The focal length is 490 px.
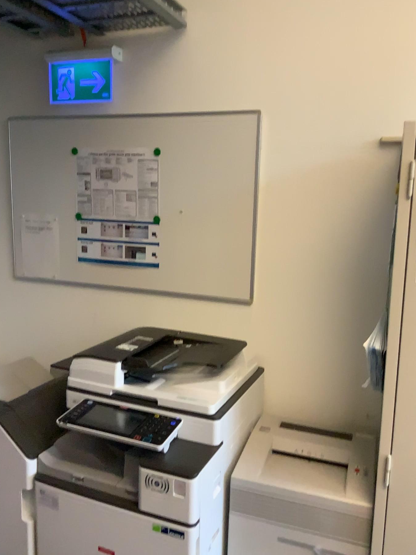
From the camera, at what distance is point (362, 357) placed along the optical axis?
1.86m

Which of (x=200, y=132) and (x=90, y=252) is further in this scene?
(x=90, y=252)

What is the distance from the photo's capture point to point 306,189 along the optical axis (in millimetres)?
1838

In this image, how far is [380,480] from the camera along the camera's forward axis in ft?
4.58

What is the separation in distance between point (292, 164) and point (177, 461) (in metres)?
1.12

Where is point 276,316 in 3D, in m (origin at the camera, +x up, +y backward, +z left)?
(-0.16, -1.96, -0.27)

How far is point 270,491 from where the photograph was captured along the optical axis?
1.54 metres

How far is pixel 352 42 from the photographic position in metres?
1.70

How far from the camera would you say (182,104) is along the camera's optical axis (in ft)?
6.42

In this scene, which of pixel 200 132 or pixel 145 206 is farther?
pixel 145 206

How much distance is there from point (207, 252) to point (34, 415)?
0.89 metres

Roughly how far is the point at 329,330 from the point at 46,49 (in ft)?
5.61

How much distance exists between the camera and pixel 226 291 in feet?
6.59

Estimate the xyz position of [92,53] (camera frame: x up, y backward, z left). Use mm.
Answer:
(959, -2093, 496)

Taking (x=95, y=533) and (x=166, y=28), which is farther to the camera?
(x=166, y=28)

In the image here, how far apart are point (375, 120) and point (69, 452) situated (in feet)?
5.09

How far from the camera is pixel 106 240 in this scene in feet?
7.11

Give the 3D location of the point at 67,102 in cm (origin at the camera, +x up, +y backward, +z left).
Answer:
(76, -212, 61)

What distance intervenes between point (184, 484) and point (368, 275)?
976mm

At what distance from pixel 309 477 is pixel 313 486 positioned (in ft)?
0.18

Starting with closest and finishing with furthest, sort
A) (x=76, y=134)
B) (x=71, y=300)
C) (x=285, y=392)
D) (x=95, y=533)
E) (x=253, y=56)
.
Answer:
(x=95, y=533)
(x=253, y=56)
(x=285, y=392)
(x=76, y=134)
(x=71, y=300)

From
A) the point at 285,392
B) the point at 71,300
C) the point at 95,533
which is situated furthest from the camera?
the point at 71,300

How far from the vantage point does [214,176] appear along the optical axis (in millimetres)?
1943
